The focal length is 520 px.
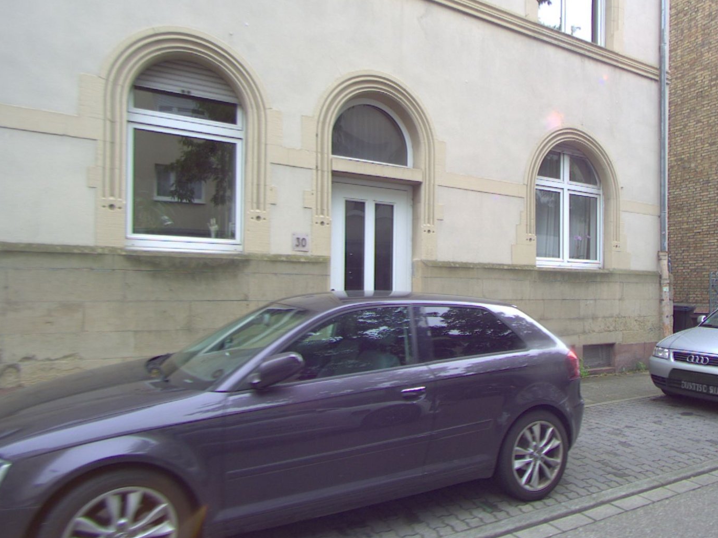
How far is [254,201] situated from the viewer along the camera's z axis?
19.8ft

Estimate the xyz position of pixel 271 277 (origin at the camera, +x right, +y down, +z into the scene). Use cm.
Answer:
(-98, 10, 598)

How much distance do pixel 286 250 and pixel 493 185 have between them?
3268mm

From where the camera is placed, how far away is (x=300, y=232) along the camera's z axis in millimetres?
6171

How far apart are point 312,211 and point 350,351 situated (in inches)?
105

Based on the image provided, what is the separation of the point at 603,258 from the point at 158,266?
7057mm

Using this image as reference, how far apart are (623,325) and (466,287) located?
3.53 metres

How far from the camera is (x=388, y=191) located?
702 centimetres

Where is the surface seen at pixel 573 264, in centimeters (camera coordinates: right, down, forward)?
(351, -7, 811)

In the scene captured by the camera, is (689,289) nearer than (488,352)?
No

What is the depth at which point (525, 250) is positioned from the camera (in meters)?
7.77

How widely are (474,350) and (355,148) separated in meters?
4.00

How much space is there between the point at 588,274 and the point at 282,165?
5302mm

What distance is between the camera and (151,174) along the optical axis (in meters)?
9.20

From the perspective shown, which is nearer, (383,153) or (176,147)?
(383,153)

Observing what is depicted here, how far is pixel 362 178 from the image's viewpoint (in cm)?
683

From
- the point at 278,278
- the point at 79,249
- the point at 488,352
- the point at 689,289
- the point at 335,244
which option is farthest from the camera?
the point at 689,289

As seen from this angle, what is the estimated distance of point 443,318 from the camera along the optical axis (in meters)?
4.72

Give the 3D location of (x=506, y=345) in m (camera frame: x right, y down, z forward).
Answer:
(1.03, 0.51, 3.50)

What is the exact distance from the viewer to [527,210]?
7782 millimetres

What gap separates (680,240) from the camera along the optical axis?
14304 mm

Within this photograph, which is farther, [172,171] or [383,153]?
[172,171]

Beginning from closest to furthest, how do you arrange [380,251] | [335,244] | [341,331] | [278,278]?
[341,331]
[278,278]
[335,244]
[380,251]
